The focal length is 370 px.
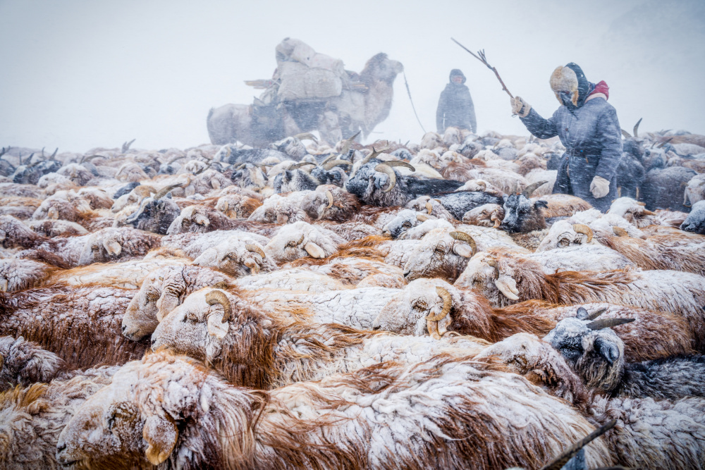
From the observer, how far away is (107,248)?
5031 mm

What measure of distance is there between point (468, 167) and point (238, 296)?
25.2 ft

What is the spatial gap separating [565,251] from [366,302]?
247 centimetres

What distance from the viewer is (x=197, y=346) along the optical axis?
2.46 metres

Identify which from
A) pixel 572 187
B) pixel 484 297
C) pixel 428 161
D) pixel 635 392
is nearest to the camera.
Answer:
pixel 635 392

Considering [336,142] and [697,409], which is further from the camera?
[336,142]

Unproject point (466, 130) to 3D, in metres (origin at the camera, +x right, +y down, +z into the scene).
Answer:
(5.85, -5.36, 18.95)

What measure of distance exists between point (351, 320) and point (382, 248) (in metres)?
1.91

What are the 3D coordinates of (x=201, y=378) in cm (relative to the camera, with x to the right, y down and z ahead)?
(-74, 71, 183)

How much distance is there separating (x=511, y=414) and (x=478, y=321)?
40.9 inches

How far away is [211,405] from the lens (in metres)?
1.71

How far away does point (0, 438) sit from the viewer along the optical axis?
5.92 ft

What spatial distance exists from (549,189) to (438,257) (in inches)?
221

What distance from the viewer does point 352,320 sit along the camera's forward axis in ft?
9.68

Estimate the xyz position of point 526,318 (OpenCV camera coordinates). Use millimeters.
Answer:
(1317, 628, 2785)

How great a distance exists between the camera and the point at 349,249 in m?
4.79

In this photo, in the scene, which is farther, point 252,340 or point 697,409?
point 252,340

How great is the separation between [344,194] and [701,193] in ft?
20.9

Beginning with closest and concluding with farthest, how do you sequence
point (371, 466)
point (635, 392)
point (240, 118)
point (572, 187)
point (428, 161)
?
point (371, 466) → point (635, 392) → point (572, 187) → point (428, 161) → point (240, 118)

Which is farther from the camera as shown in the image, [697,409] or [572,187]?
[572,187]

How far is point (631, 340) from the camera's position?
2479 mm

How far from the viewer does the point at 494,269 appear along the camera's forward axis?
3402 millimetres

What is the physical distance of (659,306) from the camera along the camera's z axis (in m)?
3.01
